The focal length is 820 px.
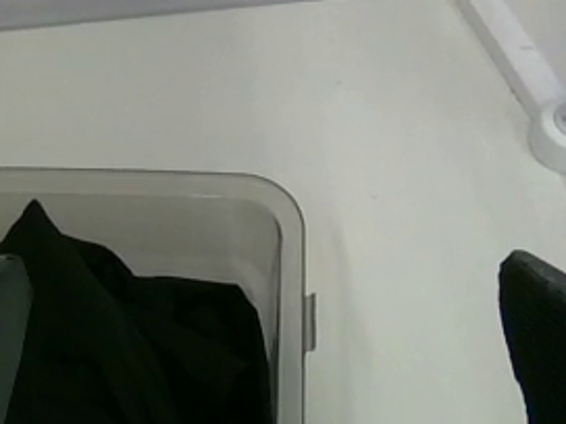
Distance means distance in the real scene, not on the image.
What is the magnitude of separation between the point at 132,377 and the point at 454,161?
1.030 ft

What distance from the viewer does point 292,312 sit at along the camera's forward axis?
0.47m

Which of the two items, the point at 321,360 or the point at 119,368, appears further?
the point at 321,360

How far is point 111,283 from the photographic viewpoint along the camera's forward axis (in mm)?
524

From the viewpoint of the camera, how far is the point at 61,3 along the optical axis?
714 millimetres

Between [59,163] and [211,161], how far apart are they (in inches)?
4.72

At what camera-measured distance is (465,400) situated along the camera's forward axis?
1.744ft

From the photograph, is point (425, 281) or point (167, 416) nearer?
point (167, 416)

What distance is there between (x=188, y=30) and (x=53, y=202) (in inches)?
10.04

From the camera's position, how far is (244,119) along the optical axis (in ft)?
2.16

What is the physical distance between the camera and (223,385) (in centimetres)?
48.1

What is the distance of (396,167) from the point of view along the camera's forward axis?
0.63m

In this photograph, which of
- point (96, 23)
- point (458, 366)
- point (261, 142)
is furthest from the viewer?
point (96, 23)

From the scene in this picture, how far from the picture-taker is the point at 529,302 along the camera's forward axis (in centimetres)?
13.5

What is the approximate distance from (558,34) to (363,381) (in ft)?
1.21

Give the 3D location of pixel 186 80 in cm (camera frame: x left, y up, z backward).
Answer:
(8.2, 11.2, -68.0)

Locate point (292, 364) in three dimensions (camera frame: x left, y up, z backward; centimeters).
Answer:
(-0.5, -8.3, -45.1)

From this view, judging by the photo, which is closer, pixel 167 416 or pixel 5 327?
pixel 5 327

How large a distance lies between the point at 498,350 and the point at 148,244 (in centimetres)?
24.4

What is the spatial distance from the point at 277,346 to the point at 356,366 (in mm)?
102

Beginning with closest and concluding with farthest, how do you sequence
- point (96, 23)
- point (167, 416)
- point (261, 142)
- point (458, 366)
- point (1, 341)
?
point (1, 341) < point (167, 416) < point (458, 366) < point (261, 142) < point (96, 23)

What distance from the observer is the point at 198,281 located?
55.4cm

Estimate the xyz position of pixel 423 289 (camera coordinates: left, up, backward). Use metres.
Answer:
(-0.097, -0.054, -0.574)
